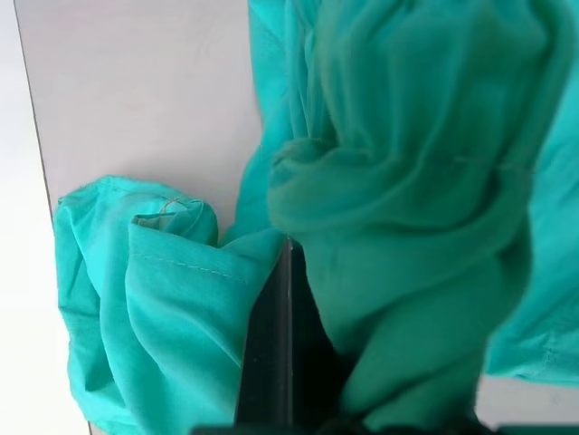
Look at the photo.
1. depth from camera for the point at column 237, row 18
Reply in plain English.
21.3 cm from the camera.
2. Between the point at column 345, row 256 and the point at column 474, row 375, what's the distance? Reply in plain English.
Close to 3.0 cm.
3. Can you tell how far the point at column 139, row 245 is from the camera? Reply in plain English.
Maybe 10.6 cm.
4. From the camera, how far is the point at column 40, row 371? Reply in plain English.
Around 20.5 cm.
